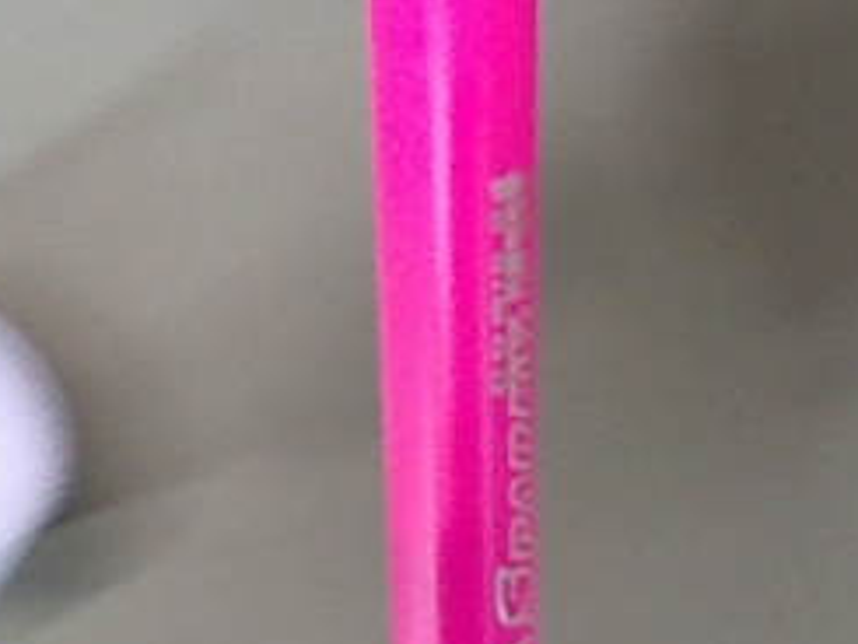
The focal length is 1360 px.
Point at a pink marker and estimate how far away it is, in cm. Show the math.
Pixel: (460, 509)
Edge pixels: (384, 380), (538, 378)
Size in the image = sqrt((538 - 384)**2 + (380 - 378)**2) = 154 px
Real size ~ 1.4 cm
Distance = focal length * real size / size in the image = 1360 * 1.4 / 154 = 12.4 cm
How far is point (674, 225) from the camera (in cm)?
27.8
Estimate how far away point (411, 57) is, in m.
0.11
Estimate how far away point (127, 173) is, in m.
0.28
